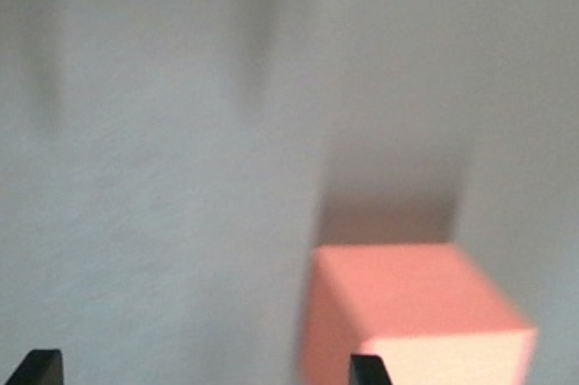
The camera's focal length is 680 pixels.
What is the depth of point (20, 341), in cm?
26.0
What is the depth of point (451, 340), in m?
0.22
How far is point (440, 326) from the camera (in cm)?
22.7
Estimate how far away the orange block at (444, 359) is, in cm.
26.4
